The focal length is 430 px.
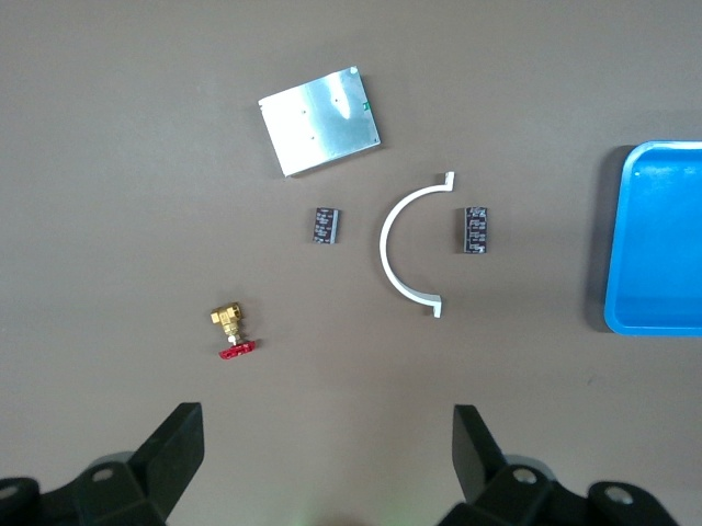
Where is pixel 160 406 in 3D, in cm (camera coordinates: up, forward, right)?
(-21.4, 65.2, -29.9)

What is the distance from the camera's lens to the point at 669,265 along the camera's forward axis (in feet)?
1.97

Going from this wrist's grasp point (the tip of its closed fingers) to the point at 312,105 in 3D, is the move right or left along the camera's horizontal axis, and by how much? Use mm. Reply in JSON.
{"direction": "left", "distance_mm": 43}

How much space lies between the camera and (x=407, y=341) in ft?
2.06

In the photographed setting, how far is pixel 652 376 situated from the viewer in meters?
0.64

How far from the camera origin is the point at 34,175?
0.59 meters

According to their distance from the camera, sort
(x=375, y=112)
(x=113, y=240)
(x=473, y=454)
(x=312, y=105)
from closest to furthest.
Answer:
(x=473, y=454) < (x=312, y=105) < (x=375, y=112) < (x=113, y=240)

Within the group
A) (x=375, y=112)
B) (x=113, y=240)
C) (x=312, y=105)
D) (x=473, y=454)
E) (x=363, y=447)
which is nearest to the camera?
(x=473, y=454)

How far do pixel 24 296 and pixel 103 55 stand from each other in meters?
0.36

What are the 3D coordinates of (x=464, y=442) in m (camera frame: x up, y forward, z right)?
(-0.056, 0.135, 0.035)

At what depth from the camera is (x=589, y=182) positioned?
0.58 m

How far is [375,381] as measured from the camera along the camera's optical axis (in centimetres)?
64.1

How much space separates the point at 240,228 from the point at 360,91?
245 mm

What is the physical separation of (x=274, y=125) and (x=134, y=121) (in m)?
0.20

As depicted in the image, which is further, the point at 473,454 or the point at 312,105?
the point at 312,105

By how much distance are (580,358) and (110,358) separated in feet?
2.32

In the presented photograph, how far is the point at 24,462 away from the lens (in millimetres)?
672

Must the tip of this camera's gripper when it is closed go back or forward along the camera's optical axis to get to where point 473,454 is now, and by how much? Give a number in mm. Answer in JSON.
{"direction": "back", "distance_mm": 41}

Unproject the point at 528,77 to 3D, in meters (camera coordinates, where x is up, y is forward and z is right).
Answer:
(0.252, 0.557, 0.229)

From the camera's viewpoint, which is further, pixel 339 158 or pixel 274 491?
pixel 274 491

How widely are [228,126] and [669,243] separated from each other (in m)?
0.64

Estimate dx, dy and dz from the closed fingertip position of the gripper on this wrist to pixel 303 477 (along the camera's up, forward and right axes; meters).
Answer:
(-0.272, 0.510, -0.071)

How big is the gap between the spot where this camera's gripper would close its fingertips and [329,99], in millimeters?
456

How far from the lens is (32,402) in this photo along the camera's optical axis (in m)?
0.65

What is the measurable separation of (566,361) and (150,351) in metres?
0.62

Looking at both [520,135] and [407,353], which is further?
[407,353]

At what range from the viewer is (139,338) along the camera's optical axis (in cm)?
63.1
